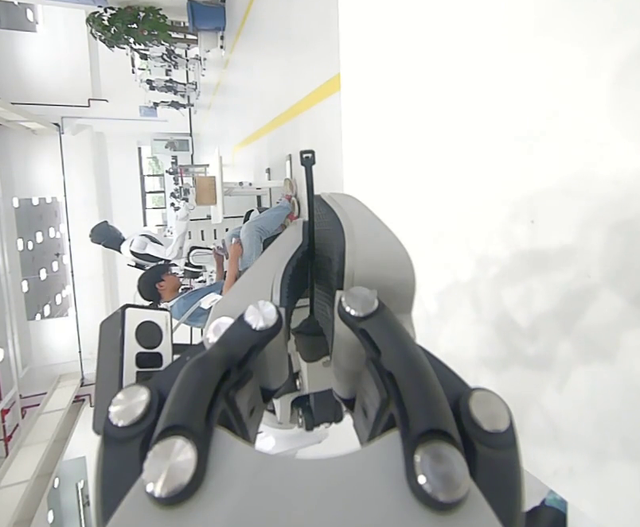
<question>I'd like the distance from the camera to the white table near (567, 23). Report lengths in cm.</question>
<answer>around 21 cm</answer>
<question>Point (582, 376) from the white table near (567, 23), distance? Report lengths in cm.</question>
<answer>around 23 cm</answer>
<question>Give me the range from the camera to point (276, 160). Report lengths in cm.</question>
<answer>around 319 cm</answer>
